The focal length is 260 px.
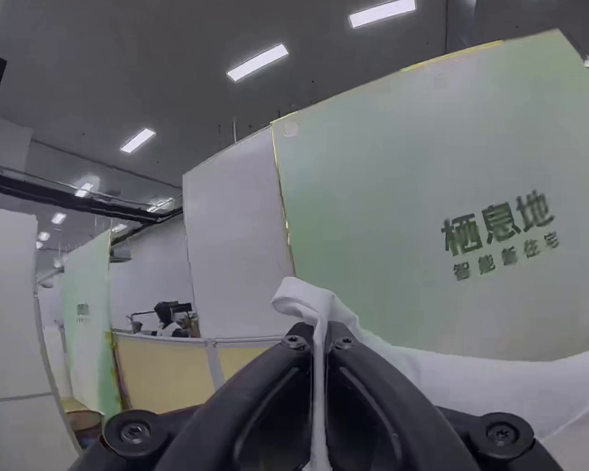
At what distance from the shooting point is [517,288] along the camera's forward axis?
0.464 m

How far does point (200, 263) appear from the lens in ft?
3.145

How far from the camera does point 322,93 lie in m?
5.027

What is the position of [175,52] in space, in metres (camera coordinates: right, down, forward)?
(-2.080, -2.973, 3.358)

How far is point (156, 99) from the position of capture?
166.71 inches

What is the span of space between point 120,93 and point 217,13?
7.925 feet

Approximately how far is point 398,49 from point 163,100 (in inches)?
187.14

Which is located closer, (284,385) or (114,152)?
(284,385)

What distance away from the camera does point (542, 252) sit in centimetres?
43.8

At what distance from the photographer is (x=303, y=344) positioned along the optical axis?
94mm

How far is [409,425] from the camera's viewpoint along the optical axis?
49mm

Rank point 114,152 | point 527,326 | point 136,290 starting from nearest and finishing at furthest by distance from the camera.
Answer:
point 527,326
point 114,152
point 136,290

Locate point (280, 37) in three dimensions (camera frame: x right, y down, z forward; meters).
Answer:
(-0.306, -3.313, 3.547)

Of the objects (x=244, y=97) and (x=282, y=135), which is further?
(x=244, y=97)

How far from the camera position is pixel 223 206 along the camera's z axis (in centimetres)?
92.7

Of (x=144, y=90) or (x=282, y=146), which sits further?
(x=144, y=90)

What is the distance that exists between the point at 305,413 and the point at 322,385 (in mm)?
14

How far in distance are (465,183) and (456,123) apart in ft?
0.574

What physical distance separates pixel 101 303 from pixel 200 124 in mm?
4914

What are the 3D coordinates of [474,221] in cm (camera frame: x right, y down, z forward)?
(43.5, -2.5, 53.5)

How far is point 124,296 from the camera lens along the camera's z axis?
21.676 ft

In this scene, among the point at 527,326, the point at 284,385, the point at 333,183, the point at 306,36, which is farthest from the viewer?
the point at 306,36

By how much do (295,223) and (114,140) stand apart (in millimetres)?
6279
